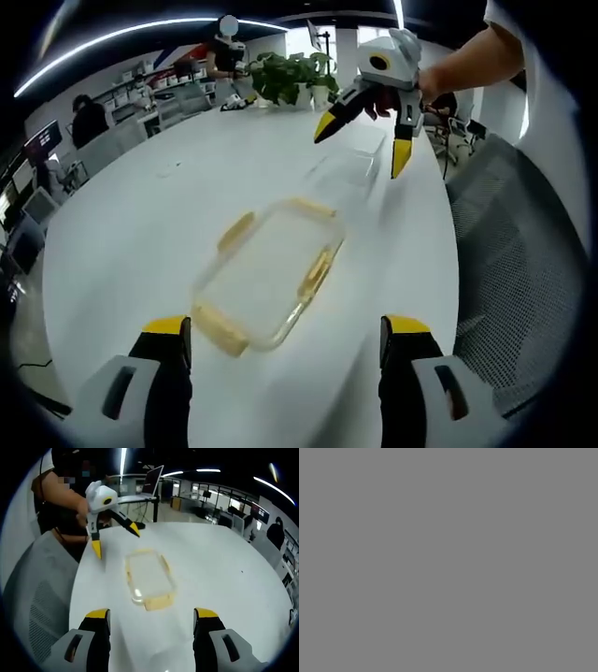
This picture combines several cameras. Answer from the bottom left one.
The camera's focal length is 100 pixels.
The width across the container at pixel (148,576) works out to 11.4 cm.
